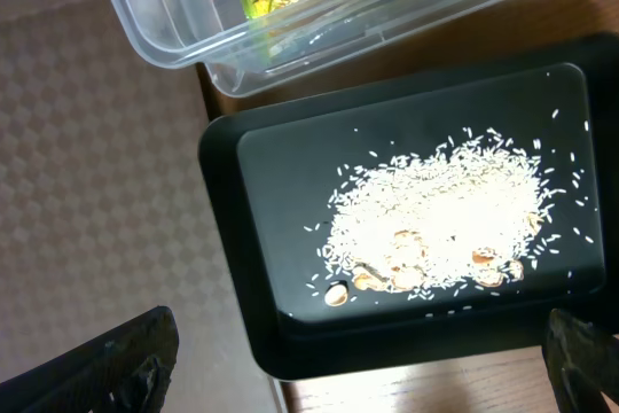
Checking alignment with the black tray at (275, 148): does the arm go left or right?
Answer:
Left.
Along the gripper's pointing direction, would the black tray lie beyond a 90 mm advance? True or false?
Answer:
True.
